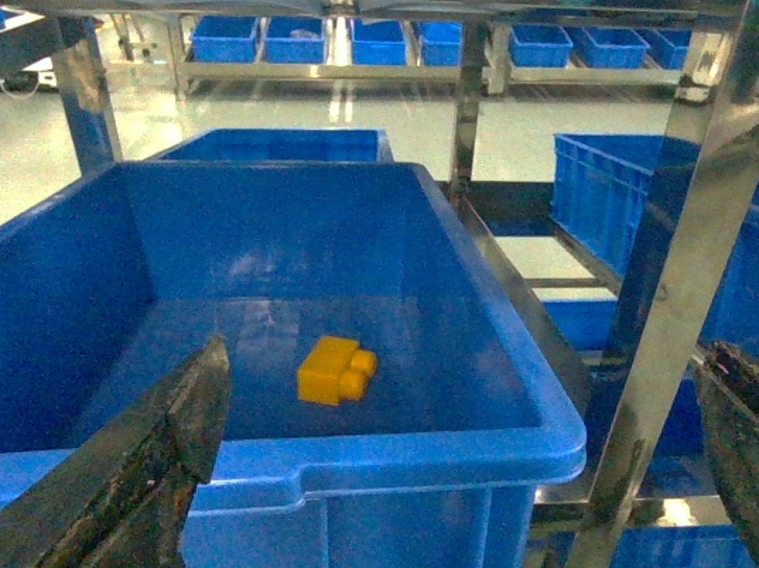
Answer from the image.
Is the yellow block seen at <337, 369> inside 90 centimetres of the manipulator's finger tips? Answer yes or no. yes
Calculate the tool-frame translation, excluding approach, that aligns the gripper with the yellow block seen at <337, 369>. left 7.0 centimetres and down 28.6 centimetres
